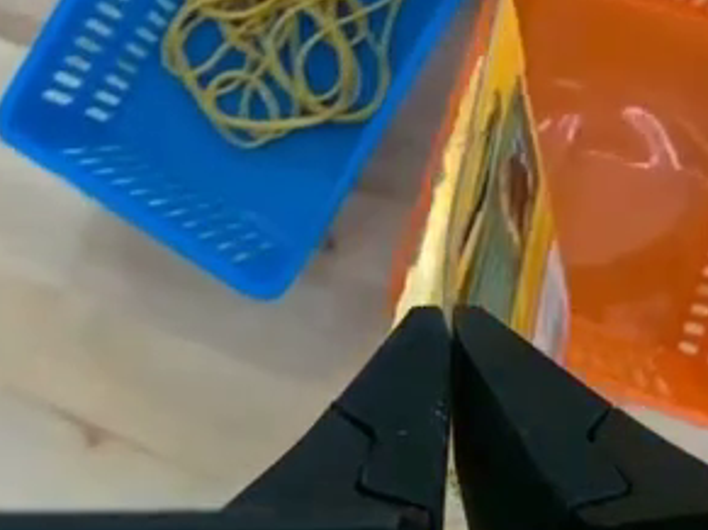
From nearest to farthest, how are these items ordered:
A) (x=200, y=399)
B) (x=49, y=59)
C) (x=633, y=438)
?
(x=633, y=438), (x=49, y=59), (x=200, y=399)

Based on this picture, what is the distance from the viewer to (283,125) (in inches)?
11.50

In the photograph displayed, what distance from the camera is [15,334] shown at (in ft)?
1.06

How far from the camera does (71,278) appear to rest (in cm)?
32.0

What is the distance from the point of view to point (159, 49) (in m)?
0.31

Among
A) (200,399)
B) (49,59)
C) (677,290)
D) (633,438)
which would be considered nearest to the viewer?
(633,438)

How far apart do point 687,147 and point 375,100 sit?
0.12 metres

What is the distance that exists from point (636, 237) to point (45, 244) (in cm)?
22.9

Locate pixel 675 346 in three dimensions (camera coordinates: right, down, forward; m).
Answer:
(0.116, 0.029, 0.283)

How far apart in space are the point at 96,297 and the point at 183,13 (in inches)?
4.56

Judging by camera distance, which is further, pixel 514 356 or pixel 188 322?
pixel 188 322

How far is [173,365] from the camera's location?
0.32 m

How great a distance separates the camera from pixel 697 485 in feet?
0.20

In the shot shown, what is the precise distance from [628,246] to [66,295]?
0.22 m

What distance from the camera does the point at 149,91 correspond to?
12.16 inches

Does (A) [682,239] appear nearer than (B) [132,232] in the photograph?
Yes

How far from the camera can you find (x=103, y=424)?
12.56 inches

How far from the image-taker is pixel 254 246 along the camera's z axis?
0.28 metres

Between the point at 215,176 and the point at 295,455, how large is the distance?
0.811ft

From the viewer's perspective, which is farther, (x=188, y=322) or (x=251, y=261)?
(x=188, y=322)

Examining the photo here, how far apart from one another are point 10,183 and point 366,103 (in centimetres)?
14.7

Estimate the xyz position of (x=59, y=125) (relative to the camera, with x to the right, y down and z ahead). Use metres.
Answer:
(-0.103, -0.049, 0.281)

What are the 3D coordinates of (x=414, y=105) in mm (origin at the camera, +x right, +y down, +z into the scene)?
(23, -61, 300)
